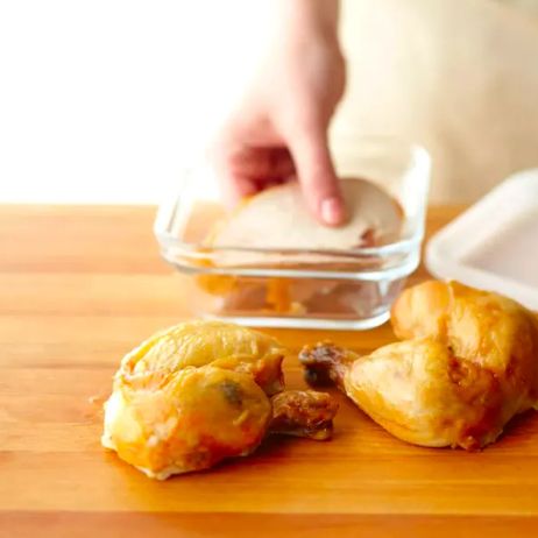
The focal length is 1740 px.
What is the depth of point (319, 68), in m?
1.09
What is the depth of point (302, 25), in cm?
109.1
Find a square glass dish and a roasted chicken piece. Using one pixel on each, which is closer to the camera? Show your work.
Square glass dish: at (298, 269), depth ≈ 99.9 cm
Roasted chicken piece: at (450, 367), depth ≈ 90.4 cm
Compare the depths: 90.4 < 99.9
Closer: roasted chicken piece
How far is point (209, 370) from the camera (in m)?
0.89
